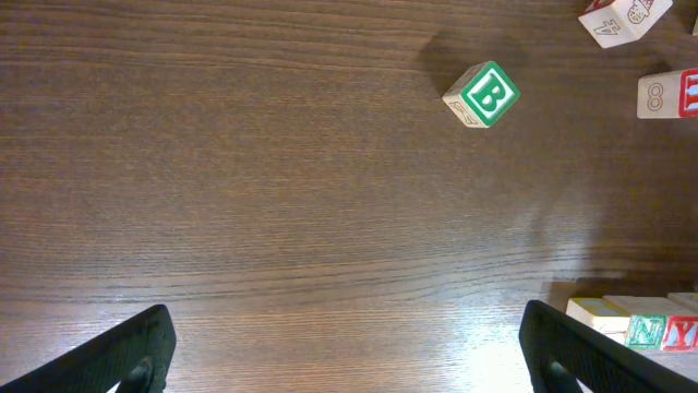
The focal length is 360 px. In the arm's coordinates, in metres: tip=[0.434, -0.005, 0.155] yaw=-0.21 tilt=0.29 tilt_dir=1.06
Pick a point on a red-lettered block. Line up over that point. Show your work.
Red-lettered block: pixel (680, 342)
Spot straight below the gripper: (327, 204)
Gap right in the picture ≈ 0.274 m
Gap up in the picture ≈ -0.105 m
Picture right, in the arm's axes = (cos(yaw), sin(yaw)) = (cos(-0.21), sin(-0.21)) = (0.978, -0.208)
Picture up, in the arm's axes = (-sin(yaw), cos(yaw)) = (0.208, 0.978)
Move = gap right × picture right + gap up × picture up = 0.274 × (0.978, -0.208) + (-0.105) × (0.208, 0.978) = (0.246, -0.160) m
Goal = tip + move = (0.434, -0.005) + (0.246, -0.160) = (0.680, -0.165) m
Distance to move = √(0.246² + (-0.160)²) = 0.293 m
Already lined up (within 0.02 m)? 0.293 ≥ 0.02, so no
